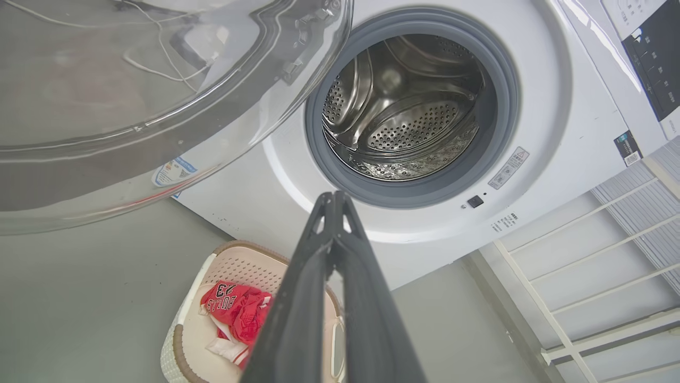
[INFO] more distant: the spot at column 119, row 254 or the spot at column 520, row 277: spot at column 520, row 277
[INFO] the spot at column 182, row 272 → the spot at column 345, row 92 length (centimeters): 63.0
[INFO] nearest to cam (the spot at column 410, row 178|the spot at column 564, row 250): spot at column 410, row 178
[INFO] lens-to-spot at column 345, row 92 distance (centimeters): 79.3
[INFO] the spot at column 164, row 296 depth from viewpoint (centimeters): 48.6
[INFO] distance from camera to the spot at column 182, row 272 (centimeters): 52.8
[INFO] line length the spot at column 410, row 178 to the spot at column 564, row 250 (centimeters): 155.7
